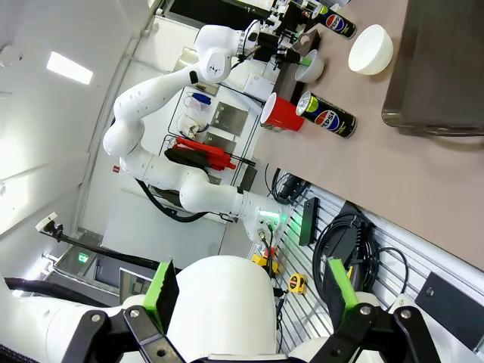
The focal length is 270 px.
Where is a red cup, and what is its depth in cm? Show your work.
Position in the image: (280, 111)
Opposite edges: (264, 106), (299, 129)
Apparent size = sqrt((299 - 264)**2 + (129 - 106)**2) = 42 px
Actual size ~ 12.7 cm
Distance = focal length * actual size / apparent size = 270 * 12.7 / 42 = 81.6 cm
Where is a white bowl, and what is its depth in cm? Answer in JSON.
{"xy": [372, 51], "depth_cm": 42.3}
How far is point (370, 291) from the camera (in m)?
0.505
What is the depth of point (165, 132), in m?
4.547
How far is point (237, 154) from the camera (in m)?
4.897
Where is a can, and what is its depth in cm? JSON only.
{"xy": [316, 110], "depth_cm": 47.7}
